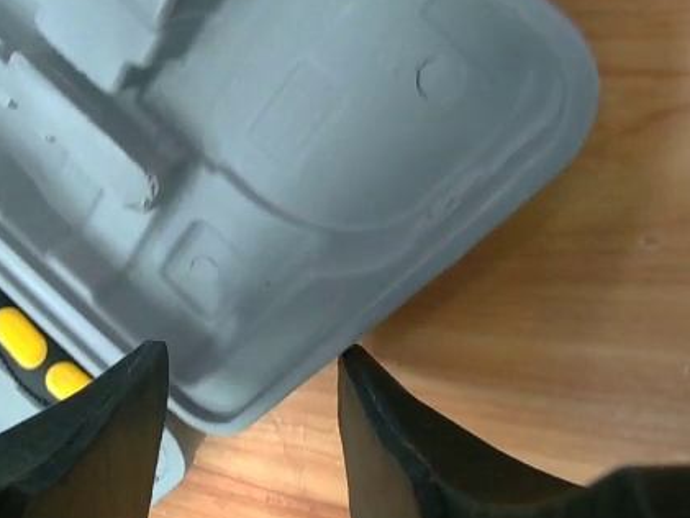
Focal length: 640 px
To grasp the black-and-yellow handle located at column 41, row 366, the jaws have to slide left.
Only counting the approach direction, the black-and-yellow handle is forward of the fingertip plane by 0.009 m.
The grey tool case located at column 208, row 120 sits 0.055 m from the gripper's fingertips.
